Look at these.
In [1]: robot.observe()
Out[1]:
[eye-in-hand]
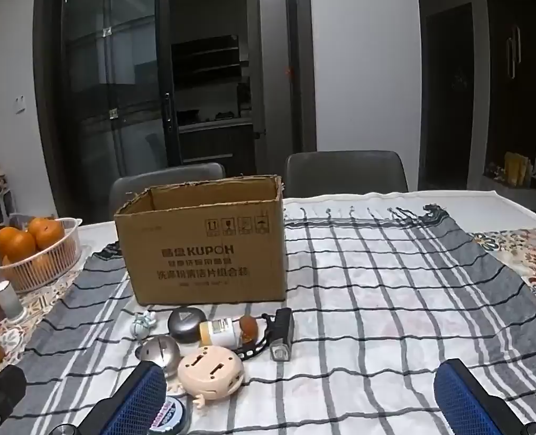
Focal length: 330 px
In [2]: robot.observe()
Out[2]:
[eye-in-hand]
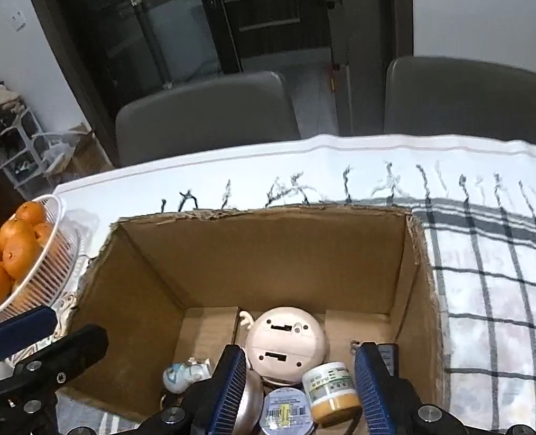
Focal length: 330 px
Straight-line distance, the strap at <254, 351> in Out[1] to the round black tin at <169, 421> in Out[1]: 13 cm.
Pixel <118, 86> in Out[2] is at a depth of 147 cm.
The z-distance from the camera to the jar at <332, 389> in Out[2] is 21 cm.
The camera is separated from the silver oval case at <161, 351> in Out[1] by 33 cm.
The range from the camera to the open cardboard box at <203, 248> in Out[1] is 42 cm.
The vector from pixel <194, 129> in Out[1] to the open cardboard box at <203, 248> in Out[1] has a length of 327 cm.
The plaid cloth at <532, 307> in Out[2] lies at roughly 25 cm from the camera.
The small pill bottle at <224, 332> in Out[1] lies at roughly 35 cm from the camera.
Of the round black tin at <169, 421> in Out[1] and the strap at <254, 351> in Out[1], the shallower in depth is the round black tin.
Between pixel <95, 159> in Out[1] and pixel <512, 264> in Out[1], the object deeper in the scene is pixel <95, 159> in Out[1].
